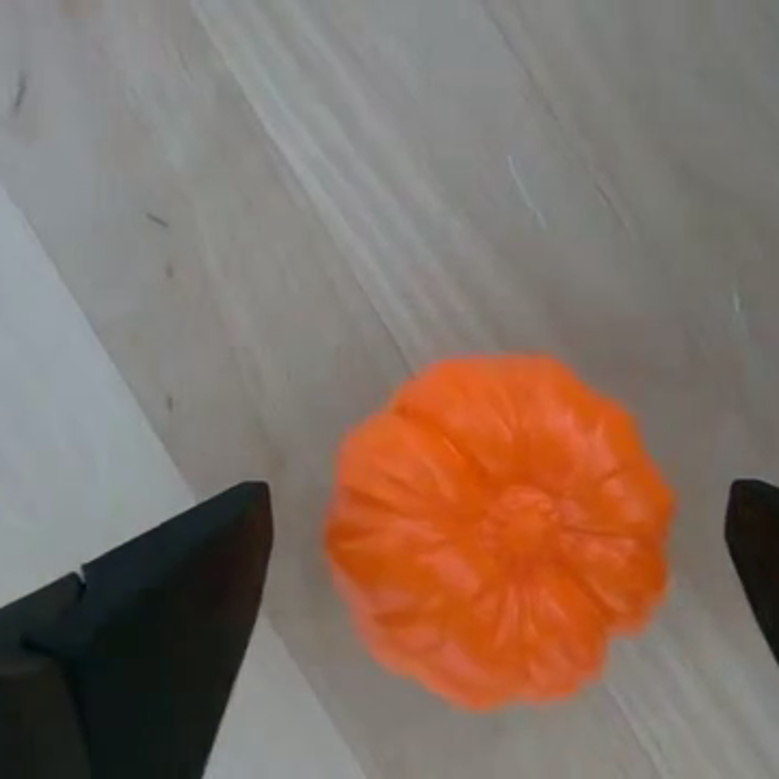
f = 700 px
Q1. What gripper opening do I need for the ribbed orange toy pumpkin @ <496, 526>? Roughly is fine.
A1. 5 centimeters

Q2. what is distance of the ribbed orange toy pumpkin @ <496, 526> to the camera
Roughly is fine.
A2. 9 centimeters

